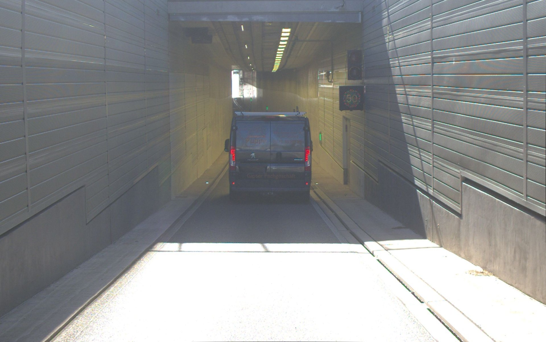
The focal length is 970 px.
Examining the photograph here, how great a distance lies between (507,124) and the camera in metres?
10.6

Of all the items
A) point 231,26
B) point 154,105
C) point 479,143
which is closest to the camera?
point 479,143

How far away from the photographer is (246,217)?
19.7 metres

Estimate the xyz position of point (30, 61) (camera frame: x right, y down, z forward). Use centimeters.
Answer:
(-233, -102, 943)

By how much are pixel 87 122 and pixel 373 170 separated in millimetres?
13377

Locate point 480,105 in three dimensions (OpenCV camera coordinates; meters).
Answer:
(2.55, -0.75, 11.89)

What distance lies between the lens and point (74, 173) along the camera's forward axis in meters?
11.4

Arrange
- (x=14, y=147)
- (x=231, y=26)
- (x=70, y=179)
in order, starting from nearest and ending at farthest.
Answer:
(x=14, y=147)
(x=70, y=179)
(x=231, y=26)

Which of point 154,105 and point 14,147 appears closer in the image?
point 14,147

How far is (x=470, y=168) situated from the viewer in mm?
12565

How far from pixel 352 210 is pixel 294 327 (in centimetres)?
1291

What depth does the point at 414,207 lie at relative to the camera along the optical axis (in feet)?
56.9

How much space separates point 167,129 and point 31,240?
12.6 metres

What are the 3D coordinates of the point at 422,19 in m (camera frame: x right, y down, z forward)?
(2.50, -2.43, 16.17)

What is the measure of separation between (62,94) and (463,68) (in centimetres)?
526

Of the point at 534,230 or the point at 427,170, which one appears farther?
the point at 427,170

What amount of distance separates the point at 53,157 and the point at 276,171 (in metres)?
13.0

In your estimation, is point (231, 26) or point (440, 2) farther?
point (231, 26)

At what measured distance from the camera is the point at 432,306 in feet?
31.3

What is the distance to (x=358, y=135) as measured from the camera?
30.8 m

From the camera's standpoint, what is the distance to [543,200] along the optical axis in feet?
30.2

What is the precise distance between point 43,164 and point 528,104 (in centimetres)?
491

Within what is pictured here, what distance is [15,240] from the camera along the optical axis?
28.8 ft
